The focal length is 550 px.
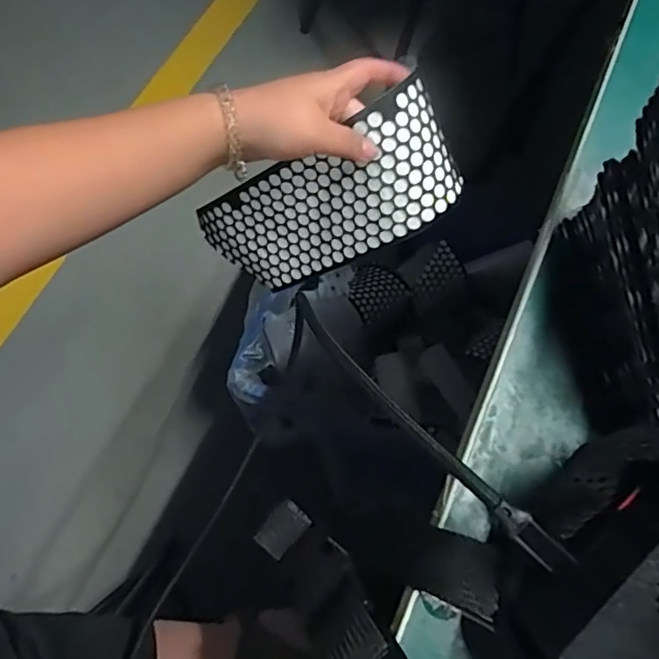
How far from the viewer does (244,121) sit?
1.119ft

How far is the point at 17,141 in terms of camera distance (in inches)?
11.71

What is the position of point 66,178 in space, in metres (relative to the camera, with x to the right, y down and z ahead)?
(-0.152, -0.088, 0.304)

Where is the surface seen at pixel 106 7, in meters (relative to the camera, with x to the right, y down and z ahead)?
(-0.624, -0.900, 1.444)

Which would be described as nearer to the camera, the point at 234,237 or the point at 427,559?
the point at 427,559

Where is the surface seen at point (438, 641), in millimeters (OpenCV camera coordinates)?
(39, 114, 217)

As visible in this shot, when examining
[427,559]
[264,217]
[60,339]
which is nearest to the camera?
[427,559]

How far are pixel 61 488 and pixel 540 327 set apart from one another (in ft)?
2.880

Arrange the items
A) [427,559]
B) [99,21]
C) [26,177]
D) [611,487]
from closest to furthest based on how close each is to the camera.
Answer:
[611,487] → [427,559] → [26,177] → [99,21]

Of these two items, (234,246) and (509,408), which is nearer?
(509,408)

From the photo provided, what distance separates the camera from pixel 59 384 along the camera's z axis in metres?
0.935

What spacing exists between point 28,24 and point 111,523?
1.341 m

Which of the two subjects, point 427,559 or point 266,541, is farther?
point 266,541

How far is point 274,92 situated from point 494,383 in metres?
0.228

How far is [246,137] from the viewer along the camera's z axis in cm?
34.8

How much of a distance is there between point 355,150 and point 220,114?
0.096 metres

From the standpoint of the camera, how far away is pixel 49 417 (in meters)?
0.926

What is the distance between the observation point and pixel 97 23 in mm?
1471

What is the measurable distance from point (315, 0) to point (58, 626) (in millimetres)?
1166

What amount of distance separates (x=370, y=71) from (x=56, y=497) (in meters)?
0.842

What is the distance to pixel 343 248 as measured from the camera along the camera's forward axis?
1.465 ft

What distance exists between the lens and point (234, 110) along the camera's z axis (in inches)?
13.29

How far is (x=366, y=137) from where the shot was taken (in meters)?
0.386
